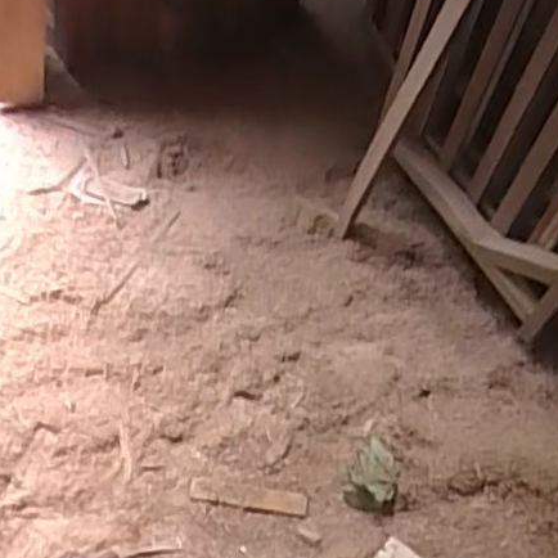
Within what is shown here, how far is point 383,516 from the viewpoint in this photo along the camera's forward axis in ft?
3.897

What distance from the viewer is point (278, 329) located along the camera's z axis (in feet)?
4.609

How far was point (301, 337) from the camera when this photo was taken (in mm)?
1394

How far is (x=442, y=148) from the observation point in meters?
1.330

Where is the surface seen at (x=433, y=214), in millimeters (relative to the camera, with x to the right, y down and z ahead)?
(271, -113, 1428)

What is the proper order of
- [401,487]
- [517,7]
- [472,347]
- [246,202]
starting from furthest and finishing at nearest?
[246,202]
[472,347]
[401,487]
[517,7]

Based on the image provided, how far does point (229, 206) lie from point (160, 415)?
0.419 meters

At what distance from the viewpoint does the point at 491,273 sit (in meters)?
1.352

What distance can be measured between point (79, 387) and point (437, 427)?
600 mm

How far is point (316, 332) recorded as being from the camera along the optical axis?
1406mm

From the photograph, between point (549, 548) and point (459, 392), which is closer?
point (549, 548)

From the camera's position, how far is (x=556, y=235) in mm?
1210

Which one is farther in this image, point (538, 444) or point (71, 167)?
point (71, 167)

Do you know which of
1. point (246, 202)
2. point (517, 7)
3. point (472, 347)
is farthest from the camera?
point (246, 202)

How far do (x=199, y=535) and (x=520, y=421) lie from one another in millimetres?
541

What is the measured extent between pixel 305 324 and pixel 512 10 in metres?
0.600

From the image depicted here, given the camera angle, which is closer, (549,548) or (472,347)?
(549,548)

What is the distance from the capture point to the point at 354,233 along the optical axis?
1.452 m

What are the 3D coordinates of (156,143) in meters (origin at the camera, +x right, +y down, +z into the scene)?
(-0.233, -0.257, 1.545)

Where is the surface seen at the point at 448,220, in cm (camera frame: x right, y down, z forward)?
(28.5, -9.8, 137.4)

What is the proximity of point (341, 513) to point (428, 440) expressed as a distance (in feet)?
0.631

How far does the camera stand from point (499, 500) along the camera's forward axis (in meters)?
1.172

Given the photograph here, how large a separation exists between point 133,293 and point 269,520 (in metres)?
0.469
